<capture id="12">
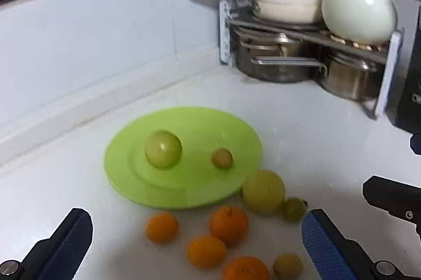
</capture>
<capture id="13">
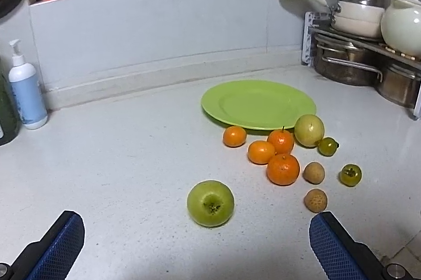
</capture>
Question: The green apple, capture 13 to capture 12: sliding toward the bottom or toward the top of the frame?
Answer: Toward the top

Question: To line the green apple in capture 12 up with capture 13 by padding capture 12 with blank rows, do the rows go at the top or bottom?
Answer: Top

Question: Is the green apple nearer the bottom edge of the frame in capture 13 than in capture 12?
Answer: Yes

